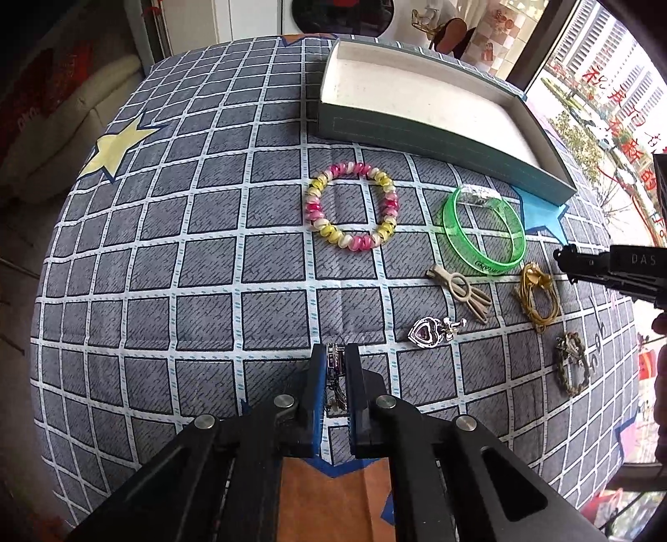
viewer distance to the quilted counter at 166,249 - 147 mm.
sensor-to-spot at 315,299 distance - 145 mm.
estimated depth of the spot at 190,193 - 161 mm.
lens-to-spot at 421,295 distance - 153 mm.
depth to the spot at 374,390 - 87 mm.
